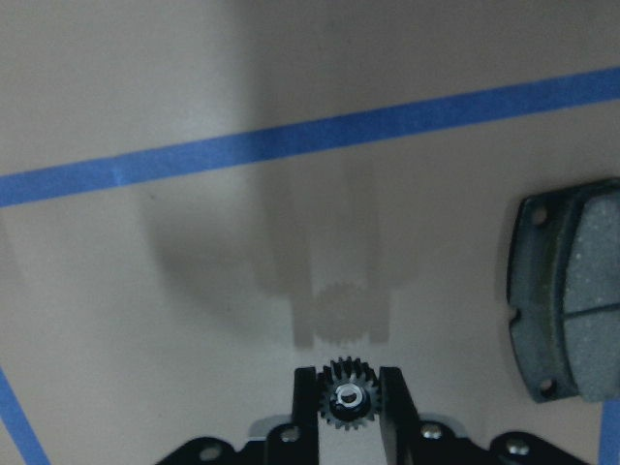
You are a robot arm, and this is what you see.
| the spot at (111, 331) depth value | 16.6 centimeters. |
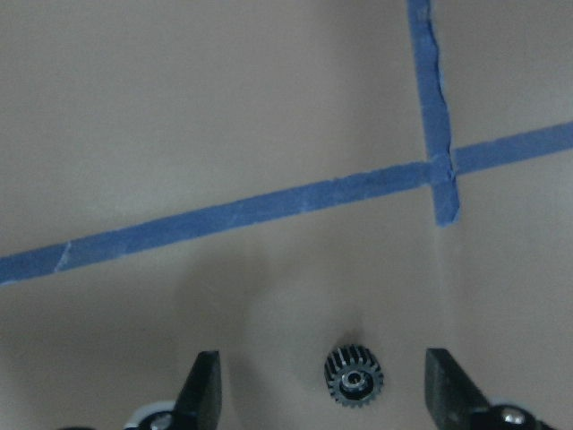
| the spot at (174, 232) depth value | 14.9 centimeters. |
